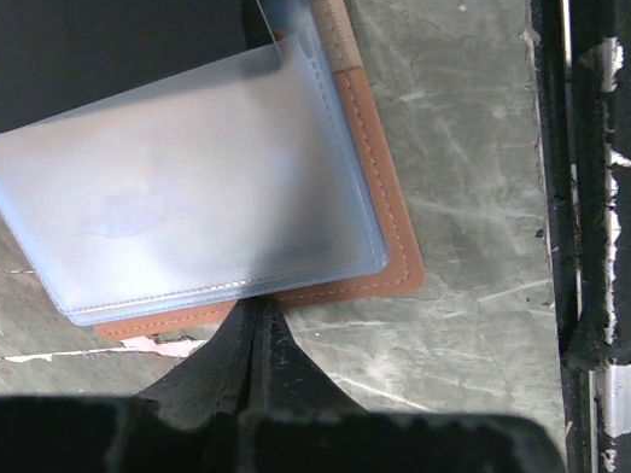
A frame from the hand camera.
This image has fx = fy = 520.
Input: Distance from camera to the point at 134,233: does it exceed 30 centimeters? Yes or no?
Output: no
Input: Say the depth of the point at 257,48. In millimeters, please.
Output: about 103 millimeters
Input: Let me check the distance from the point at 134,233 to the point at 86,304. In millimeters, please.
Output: about 31 millimeters
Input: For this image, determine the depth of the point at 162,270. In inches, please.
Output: about 5.2 inches
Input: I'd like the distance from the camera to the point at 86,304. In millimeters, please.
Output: about 141 millimeters
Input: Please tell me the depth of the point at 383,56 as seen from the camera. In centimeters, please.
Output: about 10.8 centimeters
